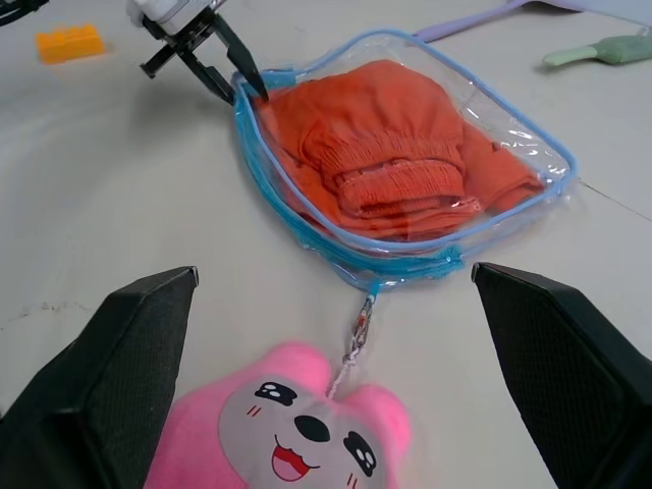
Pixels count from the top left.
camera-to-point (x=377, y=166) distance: 10.8in
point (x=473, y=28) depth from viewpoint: 20.2in
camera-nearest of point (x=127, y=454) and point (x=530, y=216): point (x=127, y=454)
